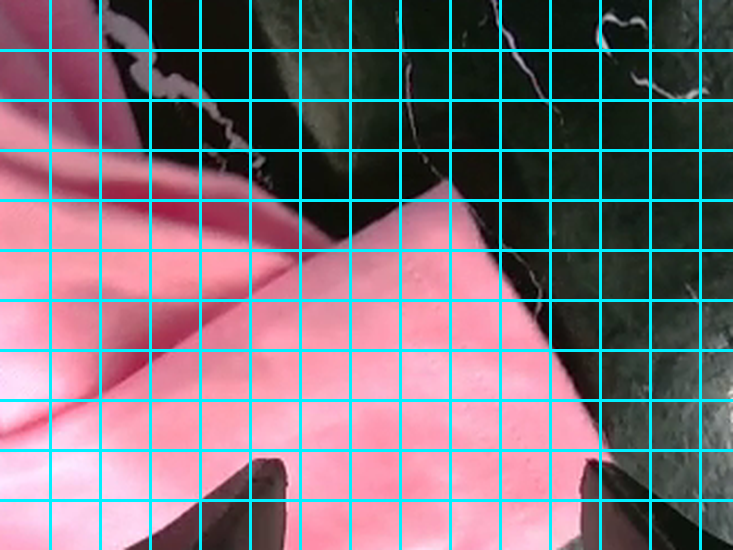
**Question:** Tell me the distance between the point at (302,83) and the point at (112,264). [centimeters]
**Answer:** 4.9

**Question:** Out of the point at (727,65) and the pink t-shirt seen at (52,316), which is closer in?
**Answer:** point at (727,65)

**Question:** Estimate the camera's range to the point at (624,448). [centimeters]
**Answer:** 19.5

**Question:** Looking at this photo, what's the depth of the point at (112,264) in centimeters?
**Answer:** 16.8

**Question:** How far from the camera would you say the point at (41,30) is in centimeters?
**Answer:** 15.2

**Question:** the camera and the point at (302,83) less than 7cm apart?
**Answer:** no

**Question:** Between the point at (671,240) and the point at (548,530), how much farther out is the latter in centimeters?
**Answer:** 2.9

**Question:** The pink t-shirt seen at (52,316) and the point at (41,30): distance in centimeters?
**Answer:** 5.3

